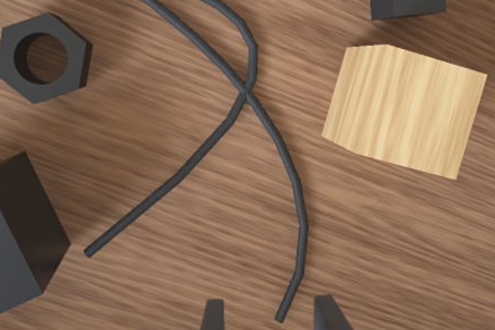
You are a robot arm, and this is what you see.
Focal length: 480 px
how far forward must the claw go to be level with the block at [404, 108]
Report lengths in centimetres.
About 11.6 centimetres
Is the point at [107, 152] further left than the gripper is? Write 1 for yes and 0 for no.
1
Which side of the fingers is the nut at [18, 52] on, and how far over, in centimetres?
Left 10.7 centimetres
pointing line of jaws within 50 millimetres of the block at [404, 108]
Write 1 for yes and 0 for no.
0
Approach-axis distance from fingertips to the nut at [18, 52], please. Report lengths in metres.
About 0.141 metres
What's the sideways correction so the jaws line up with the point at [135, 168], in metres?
Left 0.055 metres
